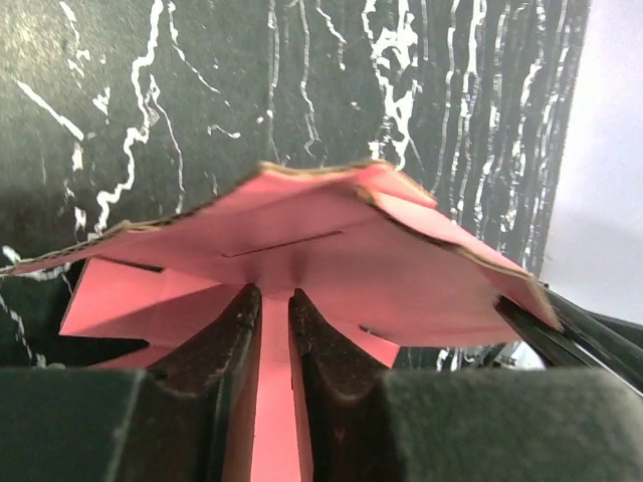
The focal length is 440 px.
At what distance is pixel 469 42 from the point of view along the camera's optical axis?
28.5 centimetres

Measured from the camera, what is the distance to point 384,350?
20.9 cm

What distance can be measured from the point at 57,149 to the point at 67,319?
0.042m

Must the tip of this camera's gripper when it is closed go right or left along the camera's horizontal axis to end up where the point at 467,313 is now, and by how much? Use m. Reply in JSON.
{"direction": "right", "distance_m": 0.068}

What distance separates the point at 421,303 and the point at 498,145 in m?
0.270

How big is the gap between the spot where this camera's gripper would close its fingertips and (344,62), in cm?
10.1

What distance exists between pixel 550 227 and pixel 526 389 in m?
0.725

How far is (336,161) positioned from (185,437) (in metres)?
0.154

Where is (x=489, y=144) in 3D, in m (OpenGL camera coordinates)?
(0.132, 0.077, -0.357)

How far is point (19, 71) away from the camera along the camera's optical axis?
3.40 inches

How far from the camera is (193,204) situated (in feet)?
0.428

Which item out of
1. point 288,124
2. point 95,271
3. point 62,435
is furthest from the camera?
point 288,124

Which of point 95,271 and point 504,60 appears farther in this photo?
point 504,60

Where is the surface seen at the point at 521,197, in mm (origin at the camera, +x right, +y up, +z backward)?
(212, 46, -483)

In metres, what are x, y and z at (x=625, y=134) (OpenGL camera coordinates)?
(0.398, 0.141, -0.608)

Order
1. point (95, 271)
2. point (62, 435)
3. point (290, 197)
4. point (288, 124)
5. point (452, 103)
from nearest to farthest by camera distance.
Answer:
point (62, 435), point (290, 197), point (95, 271), point (288, 124), point (452, 103)

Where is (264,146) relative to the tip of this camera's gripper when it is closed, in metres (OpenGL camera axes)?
(-0.003, 0.052, -0.003)

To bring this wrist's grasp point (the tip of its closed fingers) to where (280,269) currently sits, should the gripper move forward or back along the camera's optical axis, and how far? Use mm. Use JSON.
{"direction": "back", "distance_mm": 19}

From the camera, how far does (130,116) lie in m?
0.109

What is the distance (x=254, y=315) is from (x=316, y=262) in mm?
23

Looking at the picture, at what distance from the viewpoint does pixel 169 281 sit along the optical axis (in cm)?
12.0

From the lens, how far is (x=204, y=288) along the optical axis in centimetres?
13.1

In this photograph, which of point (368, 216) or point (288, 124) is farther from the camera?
point (288, 124)

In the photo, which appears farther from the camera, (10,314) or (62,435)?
(10,314)

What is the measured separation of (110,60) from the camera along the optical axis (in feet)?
0.334

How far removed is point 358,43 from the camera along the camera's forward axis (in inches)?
7.32

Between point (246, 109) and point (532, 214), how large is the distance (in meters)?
0.490
